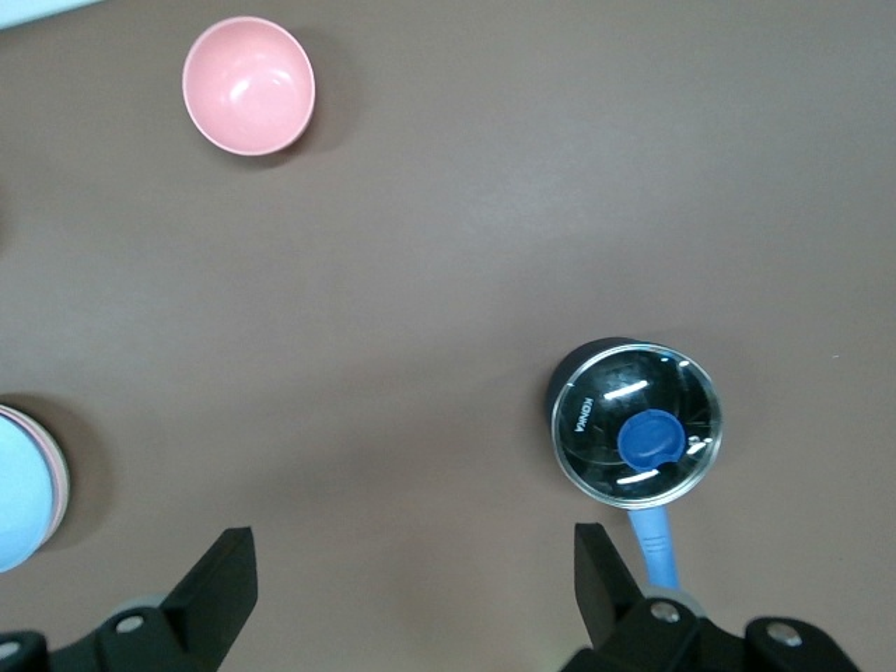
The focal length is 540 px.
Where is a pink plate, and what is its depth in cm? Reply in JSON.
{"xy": [247, 69], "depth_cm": 58.1}
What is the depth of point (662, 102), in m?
0.59
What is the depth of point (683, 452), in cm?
54.0
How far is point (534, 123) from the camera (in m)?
0.59
